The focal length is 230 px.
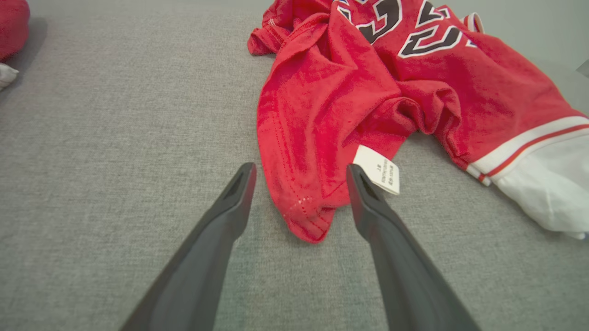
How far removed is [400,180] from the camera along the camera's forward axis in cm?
15.2

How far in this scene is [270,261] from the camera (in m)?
0.114

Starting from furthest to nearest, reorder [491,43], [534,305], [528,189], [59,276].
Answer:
[491,43] > [528,189] > [534,305] > [59,276]

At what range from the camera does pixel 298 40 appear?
0.568 ft

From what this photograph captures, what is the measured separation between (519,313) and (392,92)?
154mm

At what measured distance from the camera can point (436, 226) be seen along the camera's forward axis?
13.7cm

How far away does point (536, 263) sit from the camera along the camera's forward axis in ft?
0.439

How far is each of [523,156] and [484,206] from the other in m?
0.045

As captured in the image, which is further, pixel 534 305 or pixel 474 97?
pixel 474 97

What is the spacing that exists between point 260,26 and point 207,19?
0.202ft

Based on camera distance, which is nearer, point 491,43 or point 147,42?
point 491,43

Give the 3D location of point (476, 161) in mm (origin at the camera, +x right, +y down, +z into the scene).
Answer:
(129, 3, 155)

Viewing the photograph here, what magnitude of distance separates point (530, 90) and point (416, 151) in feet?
0.296

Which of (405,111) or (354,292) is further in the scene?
(405,111)

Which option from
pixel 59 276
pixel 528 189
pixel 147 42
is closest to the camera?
pixel 59 276

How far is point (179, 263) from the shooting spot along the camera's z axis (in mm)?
61

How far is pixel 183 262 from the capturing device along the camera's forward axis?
0.200 feet

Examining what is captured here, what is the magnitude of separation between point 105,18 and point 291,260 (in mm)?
316

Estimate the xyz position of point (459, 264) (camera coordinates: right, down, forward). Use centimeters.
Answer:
(9.6, 6.2, 12.7)

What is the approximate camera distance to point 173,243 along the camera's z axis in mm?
112

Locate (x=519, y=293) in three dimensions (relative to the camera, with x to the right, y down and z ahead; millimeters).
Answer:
(133, 80, 123)

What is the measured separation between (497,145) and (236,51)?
0.232m

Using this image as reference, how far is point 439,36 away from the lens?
0.561 feet
